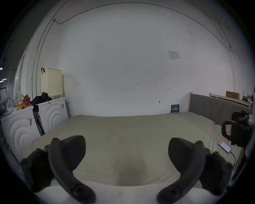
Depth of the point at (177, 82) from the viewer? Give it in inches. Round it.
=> That's 41 inches.
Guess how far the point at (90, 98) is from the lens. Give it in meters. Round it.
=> Somewhere near 1.11 meters.
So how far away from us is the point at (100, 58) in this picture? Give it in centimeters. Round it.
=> Depth: 99 centimeters.
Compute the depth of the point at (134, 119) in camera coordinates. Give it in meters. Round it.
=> Somewhere near 0.96 meters.
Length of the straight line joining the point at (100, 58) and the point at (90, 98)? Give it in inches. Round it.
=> ~25 inches
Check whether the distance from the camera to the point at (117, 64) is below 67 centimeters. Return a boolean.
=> false
